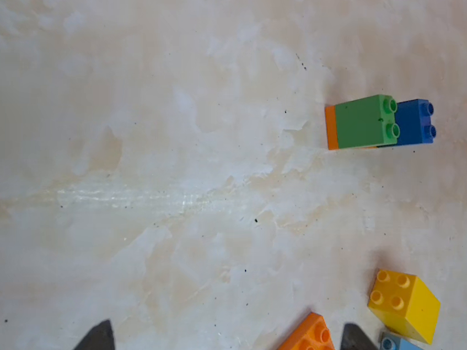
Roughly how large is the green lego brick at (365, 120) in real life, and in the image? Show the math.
Real span ≈ 4.0 cm
Endpoints: (336, 123), (394, 118)
Span in the image = √((394 - 336)² + (123 - 118)²) = 58 px
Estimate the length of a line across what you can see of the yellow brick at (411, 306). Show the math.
Real span ≈ 5.1 cm
Endpoints: (370, 294), (438, 314)
Span in the image = √((438 - 370)² + (314 - 294)²) = 71 px
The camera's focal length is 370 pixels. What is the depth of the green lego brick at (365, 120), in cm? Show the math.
Distance from the camera = focal length · real span / span in the image = 370 · 4.0 / 58 = 25.5 cm
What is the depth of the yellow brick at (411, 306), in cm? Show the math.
Distance from the camera = focal length · real span / span in the image = 370 · 5.1 / 71 = 26.6 cm
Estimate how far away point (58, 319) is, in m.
0.17
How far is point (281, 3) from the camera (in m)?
0.28
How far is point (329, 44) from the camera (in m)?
0.30
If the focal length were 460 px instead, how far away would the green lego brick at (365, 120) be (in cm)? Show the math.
Distance from the camera = focal length · real span / span in the image = 460 · 4.0 / 58 = 31.7 cm
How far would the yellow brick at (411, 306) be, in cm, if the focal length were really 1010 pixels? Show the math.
Distance from the camera = focal length · real span / span in the image = 1010 · 5.1 / 71 = 72.5 cm
